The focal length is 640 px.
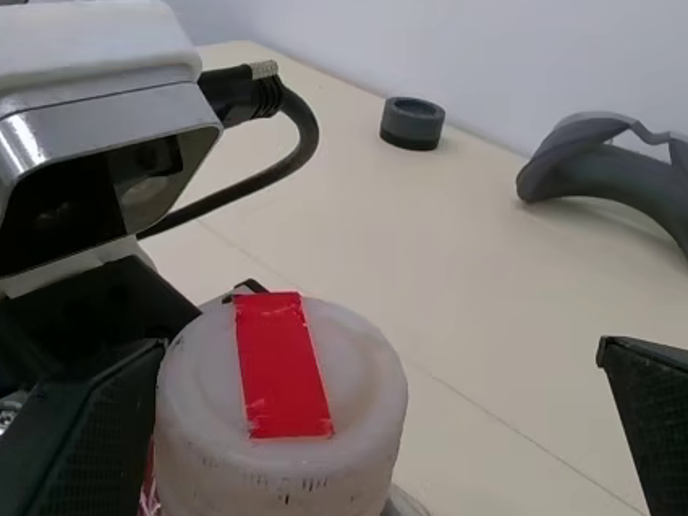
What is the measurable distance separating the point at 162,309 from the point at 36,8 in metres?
0.068

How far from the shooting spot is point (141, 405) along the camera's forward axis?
0.269 ft

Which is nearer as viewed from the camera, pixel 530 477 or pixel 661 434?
pixel 661 434

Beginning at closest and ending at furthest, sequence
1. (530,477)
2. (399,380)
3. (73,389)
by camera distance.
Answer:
(73,389), (399,380), (530,477)

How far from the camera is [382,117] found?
2.199 feet

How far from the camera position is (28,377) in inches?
4.90

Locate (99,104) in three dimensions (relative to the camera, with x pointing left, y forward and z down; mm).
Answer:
(39, 101, -24)

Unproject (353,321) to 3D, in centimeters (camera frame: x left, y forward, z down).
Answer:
(-0.2, 11.1, 1.1)

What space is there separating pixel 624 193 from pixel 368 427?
0.520 metres

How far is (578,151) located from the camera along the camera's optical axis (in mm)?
543

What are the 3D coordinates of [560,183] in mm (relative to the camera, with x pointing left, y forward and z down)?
(-192, 573, -65)

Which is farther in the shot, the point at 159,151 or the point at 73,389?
the point at 159,151

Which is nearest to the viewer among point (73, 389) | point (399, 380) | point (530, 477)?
point (73, 389)

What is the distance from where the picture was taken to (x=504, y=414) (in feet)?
1.099

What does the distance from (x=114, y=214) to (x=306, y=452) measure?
65 millimetres

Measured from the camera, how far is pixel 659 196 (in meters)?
0.533

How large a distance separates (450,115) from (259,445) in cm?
68.6

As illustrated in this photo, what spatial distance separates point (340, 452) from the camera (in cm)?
8.9

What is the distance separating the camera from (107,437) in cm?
7.4

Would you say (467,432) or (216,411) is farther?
(467,432)

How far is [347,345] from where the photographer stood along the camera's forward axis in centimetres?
10.5

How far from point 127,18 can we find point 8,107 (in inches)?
1.15

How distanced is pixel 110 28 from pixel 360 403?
0.074m
